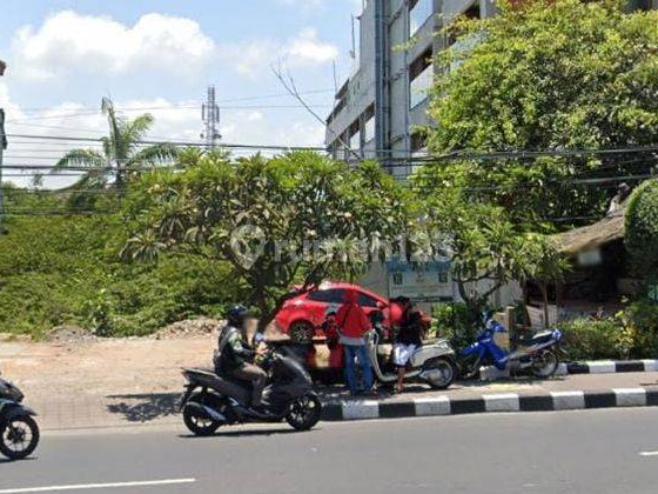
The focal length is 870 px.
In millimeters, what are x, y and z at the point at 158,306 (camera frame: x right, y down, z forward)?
(-4892, 1699, 24982)

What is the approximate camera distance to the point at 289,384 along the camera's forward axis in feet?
32.2

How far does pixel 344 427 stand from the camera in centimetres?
1049

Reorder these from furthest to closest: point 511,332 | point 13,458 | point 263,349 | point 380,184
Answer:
1. point 511,332
2. point 380,184
3. point 263,349
4. point 13,458

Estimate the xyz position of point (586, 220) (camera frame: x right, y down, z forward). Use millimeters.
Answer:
(6289, -645, 21128)

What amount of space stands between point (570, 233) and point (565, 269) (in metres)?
3.43

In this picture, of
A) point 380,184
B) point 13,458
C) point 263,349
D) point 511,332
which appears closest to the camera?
point 13,458

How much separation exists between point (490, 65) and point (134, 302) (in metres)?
12.2

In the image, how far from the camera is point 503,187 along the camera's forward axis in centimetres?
1965

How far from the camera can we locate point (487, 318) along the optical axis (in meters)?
13.7

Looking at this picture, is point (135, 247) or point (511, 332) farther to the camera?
point (511, 332)

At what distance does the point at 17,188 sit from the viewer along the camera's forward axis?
4195cm

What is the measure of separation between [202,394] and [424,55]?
28.8m

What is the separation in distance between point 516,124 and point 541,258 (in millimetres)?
7785

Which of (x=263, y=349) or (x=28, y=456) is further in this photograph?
(x=263, y=349)

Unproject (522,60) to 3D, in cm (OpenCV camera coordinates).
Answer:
(458, -441, 2056)

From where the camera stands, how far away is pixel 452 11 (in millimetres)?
32185

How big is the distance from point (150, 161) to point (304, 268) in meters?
19.9

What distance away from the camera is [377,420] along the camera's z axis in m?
11.2

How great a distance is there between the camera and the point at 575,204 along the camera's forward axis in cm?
2110

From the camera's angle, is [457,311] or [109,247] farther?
[457,311]

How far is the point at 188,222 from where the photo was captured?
1160cm

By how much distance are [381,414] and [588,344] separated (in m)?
4.97
